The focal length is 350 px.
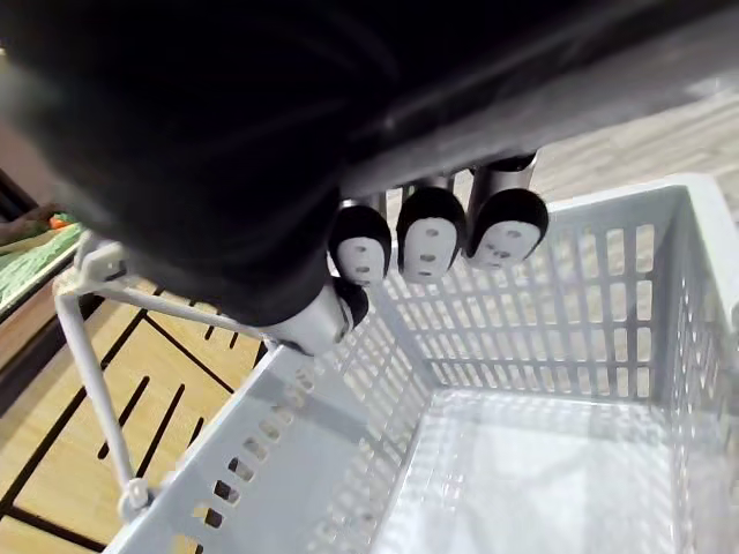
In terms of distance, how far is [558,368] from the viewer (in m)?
0.295

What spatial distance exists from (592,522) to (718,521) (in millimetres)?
183

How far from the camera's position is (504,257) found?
106mm

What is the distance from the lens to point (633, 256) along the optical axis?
0.210 metres

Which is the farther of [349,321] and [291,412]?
[291,412]

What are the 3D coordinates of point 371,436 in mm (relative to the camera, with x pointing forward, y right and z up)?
(316, 9, -133)

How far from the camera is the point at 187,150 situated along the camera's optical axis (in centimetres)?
4.6

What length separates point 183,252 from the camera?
56 millimetres

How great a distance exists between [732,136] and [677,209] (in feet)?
3.893

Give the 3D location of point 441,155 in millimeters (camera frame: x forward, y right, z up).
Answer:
(60, 14, 23)

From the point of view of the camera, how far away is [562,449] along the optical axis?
28.2cm

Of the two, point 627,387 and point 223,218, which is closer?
point 223,218

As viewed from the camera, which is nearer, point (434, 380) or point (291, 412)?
point (291, 412)

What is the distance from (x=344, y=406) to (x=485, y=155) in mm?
276

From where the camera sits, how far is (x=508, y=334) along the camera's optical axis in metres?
0.293

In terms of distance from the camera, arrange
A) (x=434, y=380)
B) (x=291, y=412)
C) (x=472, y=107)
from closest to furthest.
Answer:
1. (x=472, y=107)
2. (x=291, y=412)
3. (x=434, y=380)

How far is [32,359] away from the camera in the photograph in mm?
632

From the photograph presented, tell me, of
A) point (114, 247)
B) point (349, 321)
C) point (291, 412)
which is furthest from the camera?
point (291, 412)

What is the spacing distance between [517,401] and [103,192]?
35.2 centimetres

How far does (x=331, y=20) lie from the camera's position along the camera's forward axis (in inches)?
1.71

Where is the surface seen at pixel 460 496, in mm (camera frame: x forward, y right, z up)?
(295, 84, -175)

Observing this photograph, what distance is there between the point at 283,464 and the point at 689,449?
245 millimetres

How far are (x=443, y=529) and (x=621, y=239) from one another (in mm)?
255
